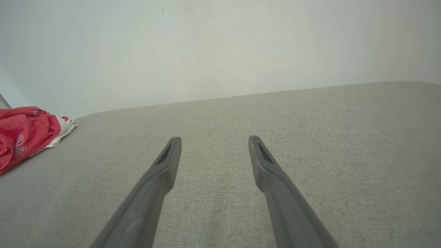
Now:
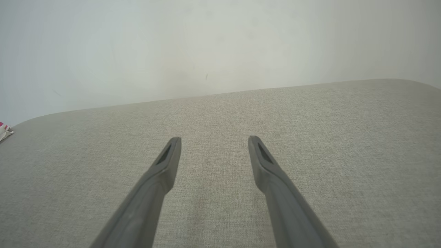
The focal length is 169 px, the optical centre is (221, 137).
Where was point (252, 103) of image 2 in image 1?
[279, 103]
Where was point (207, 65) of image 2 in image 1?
[235, 70]
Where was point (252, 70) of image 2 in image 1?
[275, 74]
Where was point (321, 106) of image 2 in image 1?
[338, 104]
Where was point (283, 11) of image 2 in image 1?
[305, 22]
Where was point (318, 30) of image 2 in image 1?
[338, 37]
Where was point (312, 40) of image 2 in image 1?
[332, 46]
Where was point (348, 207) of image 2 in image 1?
[356, 173]
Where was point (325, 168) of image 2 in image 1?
[339, 149]
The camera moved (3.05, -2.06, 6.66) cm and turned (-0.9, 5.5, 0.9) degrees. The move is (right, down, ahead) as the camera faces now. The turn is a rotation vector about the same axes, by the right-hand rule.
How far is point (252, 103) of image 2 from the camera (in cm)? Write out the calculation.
Same point in image 1: (279, 103)
Lens distortion: small
With the camera's turn undone = (279, 103) rotated by (0.9, -5.5, -0.9) degrees = (261, 100)
Shift in x = 261 - 252 = 9 px, too small to triangulate
Depth by eye ≈ 29.7 cm
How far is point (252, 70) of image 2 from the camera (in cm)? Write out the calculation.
Same point in image 1: (275, 74)
Lens distortion: small
With the camera's turn undone = (275, 74) rotated by (0.9, -5.5, -0.9) degrees = (257, 72)
Shift in x = 257 - 252 = 5 px, too small to triangulate
Depth by eye ≈ 49.7 cm
